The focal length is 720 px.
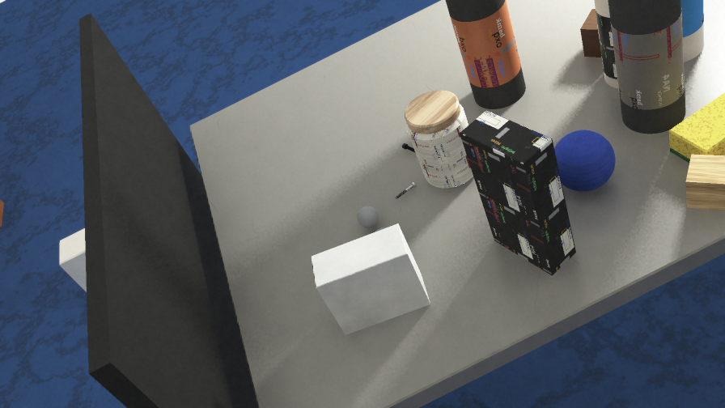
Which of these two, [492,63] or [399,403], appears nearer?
[399,403]

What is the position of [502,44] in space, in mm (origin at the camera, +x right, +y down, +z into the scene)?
(188, -213, 965)

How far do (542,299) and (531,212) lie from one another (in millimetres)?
109

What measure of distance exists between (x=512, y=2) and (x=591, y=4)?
0.136 m

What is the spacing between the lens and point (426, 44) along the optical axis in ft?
3.973

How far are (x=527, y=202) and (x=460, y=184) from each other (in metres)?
0.217

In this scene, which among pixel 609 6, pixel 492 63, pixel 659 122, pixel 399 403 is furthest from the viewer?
pixel 492 63

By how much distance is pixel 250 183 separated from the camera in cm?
111.1

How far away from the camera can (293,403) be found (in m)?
0.805

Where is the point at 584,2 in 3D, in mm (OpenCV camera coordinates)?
(352, -318, 1141)

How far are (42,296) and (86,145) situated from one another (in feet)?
5.983

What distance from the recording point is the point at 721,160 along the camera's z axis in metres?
0.783

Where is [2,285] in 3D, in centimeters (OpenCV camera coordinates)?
(-129.1, 29.1, 258.0)

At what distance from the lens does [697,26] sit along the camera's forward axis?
37.00 inches

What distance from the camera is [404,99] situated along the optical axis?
112.6 centimetres

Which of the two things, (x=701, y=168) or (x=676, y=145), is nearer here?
(x=701, y=168)

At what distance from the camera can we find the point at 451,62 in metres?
1.150

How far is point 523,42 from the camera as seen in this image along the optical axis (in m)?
1.123

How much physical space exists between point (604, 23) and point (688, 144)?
196mm

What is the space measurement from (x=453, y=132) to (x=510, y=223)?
151 millimetres

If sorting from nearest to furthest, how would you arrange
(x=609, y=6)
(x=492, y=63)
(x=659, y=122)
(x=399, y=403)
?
1. (x=399, y=403)
2. (x=609, y=6)
3. (x=659, y=122)
4. (x=492, y=63)

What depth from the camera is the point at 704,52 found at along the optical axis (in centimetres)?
97.1
